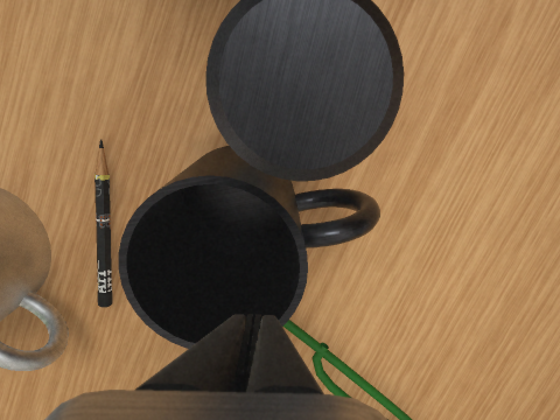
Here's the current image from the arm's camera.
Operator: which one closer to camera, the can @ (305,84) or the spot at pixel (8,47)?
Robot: can @ (305,84)
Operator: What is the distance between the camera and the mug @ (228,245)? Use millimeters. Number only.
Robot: 258
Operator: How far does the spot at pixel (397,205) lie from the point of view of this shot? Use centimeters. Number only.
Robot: 25.7
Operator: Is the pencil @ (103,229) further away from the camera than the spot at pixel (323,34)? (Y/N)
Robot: Y.
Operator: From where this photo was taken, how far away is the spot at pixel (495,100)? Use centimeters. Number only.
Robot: 24.2
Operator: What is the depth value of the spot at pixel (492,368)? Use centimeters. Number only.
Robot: 28.5
